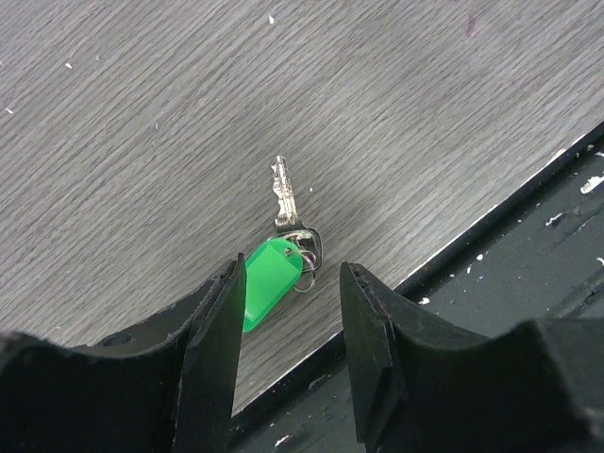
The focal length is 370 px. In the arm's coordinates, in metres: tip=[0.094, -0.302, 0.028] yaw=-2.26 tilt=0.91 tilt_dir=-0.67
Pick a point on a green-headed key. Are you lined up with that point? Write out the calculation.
Green-headed key: at (272, 283)
Spot straight below the gripper: (295, 272)
Offset right in the image ≈ -0.010 m
Offset up in the image ≈ -0.005 m
Image right, in the arm's axes = (cos(yaw), sin(yaw)) = (cos(-2.26), sin(-2.26)) = (-0.636, -0.772)
Image up, in the arm's axes = (-sin(yaw), cos(yaw)) = (0.772, -0.636)
Move = offset right × image right + offset up × image up = -0.010 × (-0.636, -0.772) + (-0.005) × (0.772, -0.636) = (0.003, 0.011) m
New position = tip + move = (0.094, -0.302) + (0.003, 0.011) = (0.097, -0.291) m
Length of the move = √(0.003² + 0.011²) = 0.011 m
Lined up (within 0.02 m)? 0.011 < 0.02, so yes
